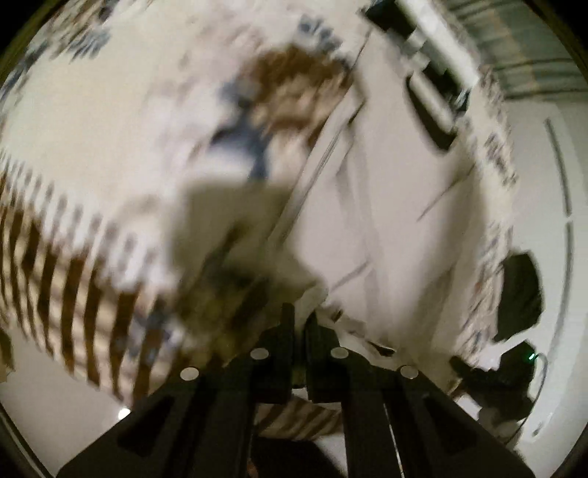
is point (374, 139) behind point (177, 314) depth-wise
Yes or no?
yes
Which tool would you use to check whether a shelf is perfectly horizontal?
A spirit level
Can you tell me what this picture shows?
A wide-angle, slightly blurry view looks down past a dark gripper at a pale garment or cloth lying on a brown, blue and white patterned fabric surface.
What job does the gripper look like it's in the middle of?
It seems to be gripping and moving a pale piece of cloth, perhaps to fold or straighten it.
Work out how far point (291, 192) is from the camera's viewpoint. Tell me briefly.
Point (291, 192) sits about 19.3 centimeters away.
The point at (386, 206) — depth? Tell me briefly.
Its depth is about 25.1 centimeters.
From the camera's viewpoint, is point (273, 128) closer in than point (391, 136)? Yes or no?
yes
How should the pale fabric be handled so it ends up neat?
Pinch it by an edge or corner and move it slowly, so it doesn't bunch up or wrinkle.
